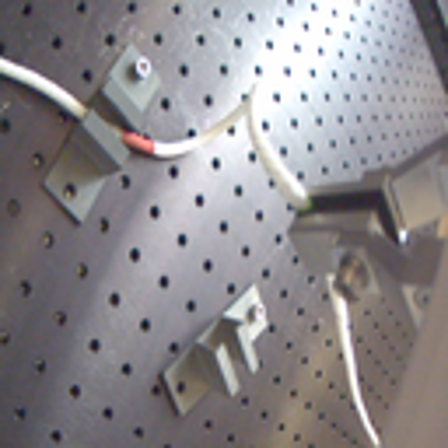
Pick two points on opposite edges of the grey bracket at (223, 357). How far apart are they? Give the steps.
Actual size ≈ 8.5 cm
Edge pixels: (177, 408), (265, 313)
Apparent size = √((265 - 177)² + (408 - 313)²) = 129 px
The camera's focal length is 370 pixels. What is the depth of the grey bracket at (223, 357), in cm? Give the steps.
Distance from the camera = focal length · actual size / apparent size = 370 · 8.5 / 129 = 24.4 cm
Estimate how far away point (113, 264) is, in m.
0.217
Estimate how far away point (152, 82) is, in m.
0.219
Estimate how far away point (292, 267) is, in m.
0.307
